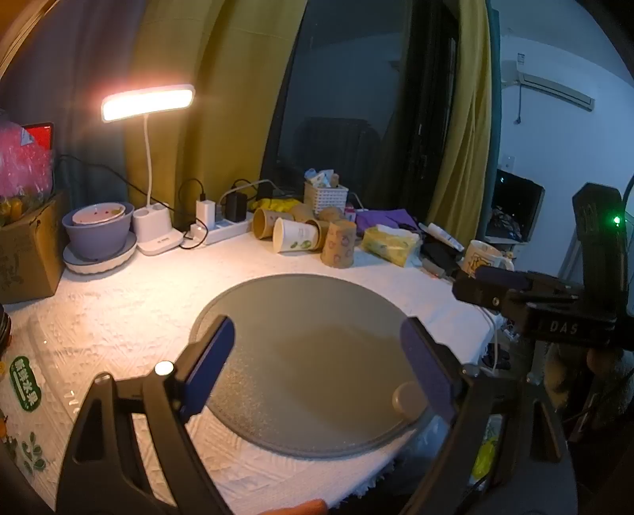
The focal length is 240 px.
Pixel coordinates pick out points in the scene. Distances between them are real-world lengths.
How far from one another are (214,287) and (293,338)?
6.27 inches

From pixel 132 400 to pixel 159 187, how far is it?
50.7 cm

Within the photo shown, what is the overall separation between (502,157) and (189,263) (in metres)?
2.30

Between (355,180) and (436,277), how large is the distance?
67.9 cm

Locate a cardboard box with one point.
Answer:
(28, 254)

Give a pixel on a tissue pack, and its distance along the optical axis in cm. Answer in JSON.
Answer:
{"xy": [390, 244], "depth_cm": 53.0}

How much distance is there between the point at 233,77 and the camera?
403mm

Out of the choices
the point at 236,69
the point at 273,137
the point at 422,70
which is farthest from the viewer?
the point at 422,70

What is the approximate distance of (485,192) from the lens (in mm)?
998

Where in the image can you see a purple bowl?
(97, 232)

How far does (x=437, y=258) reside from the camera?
552 millimetres

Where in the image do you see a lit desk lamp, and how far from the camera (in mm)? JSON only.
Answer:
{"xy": [149, 104], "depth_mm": 246}

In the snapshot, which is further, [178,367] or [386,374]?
[386,374]

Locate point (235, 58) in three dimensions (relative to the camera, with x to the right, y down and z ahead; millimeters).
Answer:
(-174, -430, 376)

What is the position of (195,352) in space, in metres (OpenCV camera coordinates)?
(-0.048, 0.039, 0.083)

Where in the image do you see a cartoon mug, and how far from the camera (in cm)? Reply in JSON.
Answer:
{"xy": [482, 258], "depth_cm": 48.1}

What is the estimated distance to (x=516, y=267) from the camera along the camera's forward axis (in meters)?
1.47

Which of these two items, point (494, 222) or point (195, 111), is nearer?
point (195, 111)

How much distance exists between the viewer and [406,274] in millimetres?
498

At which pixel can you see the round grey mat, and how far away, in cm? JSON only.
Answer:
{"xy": [309, 357], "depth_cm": 26.9}

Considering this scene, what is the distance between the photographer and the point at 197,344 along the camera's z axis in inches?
3.49

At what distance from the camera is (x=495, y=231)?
1199mm

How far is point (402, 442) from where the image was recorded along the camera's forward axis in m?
0.17
